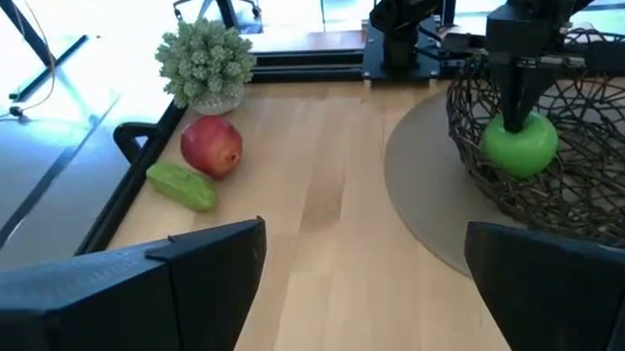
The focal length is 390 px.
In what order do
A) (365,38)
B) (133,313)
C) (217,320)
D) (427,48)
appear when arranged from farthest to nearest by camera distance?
(365,38), (427,48), (217,320), (133,313)

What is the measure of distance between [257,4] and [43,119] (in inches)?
60.31

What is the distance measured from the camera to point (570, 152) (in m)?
0.487

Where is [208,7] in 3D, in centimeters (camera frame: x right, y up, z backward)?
(-74.2, 120.0, -279.3)

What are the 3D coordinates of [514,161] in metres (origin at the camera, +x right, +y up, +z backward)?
(0.222, 0.016, -0.415)

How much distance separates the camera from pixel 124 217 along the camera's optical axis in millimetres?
527

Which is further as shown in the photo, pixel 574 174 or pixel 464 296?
pixel 574 174

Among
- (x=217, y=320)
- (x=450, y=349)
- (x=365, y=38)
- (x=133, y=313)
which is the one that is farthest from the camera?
(x=365, y=38)

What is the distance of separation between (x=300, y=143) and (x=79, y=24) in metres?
3.272

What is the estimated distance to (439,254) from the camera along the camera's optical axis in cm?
42.4

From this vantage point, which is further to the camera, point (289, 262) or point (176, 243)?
point (289, 262)

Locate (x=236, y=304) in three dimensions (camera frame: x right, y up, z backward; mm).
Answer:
(-17, -29, -89)

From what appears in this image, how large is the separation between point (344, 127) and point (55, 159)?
1.919m

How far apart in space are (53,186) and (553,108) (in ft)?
6.570

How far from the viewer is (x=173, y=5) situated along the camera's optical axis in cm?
300.6

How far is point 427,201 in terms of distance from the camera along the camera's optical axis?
18.74 inches

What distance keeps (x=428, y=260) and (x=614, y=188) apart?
0.794ft

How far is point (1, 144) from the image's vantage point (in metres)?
2.146

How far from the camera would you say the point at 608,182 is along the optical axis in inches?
17.39

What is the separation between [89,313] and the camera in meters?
0.047

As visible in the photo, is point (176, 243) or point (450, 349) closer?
point (176, 243)

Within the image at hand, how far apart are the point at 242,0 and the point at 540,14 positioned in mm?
2792

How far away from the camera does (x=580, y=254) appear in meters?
0.068
